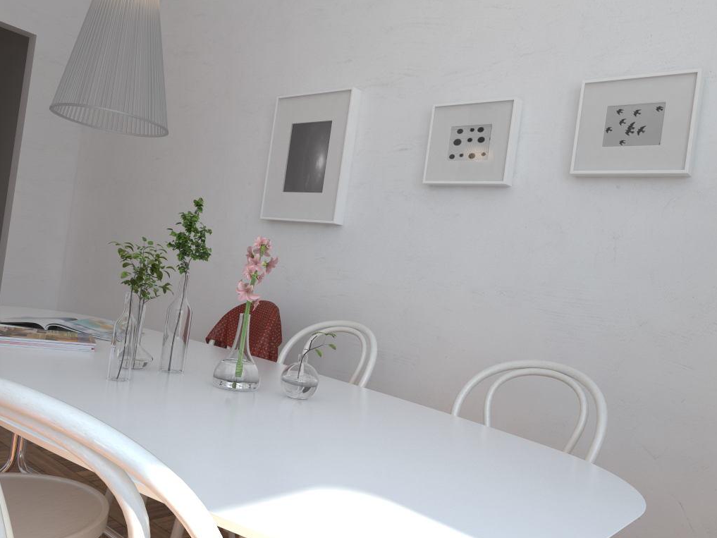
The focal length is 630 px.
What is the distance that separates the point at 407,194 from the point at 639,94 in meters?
0.81

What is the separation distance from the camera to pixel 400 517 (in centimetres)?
75

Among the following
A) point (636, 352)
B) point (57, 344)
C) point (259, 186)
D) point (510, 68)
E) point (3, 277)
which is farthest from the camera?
point (3, 277)

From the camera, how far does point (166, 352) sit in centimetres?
146

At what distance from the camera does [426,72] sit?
2237 mm

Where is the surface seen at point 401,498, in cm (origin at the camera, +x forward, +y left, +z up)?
(82, -6, -30)

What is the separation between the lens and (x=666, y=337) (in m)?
1.64

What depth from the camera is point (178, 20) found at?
3.30 m

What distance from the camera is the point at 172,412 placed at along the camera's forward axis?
1101 millimetres

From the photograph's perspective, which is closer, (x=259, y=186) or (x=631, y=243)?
(x=631, y=243)

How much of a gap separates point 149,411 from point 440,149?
1373mm

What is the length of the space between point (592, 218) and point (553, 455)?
0.86 meters

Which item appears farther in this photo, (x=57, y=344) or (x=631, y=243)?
(x=631, y=243)

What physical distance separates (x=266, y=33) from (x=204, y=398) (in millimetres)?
2065

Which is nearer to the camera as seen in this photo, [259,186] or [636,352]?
[636,352]

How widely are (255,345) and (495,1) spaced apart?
141cm

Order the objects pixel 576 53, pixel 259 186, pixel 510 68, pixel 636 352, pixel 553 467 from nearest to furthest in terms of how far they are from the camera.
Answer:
pixel 553 467, pixel 636 352, pixel 576 53, pixel 510 68, pixel 259 186

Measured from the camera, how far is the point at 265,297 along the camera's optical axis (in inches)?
104

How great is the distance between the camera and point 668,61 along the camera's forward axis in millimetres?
1717

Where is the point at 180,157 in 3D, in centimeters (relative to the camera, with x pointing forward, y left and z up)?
(316, 90, 56)

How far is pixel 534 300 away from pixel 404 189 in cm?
64

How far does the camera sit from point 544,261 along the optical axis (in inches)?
74.0

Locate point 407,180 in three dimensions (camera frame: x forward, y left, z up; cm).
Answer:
(224, -18, 31)
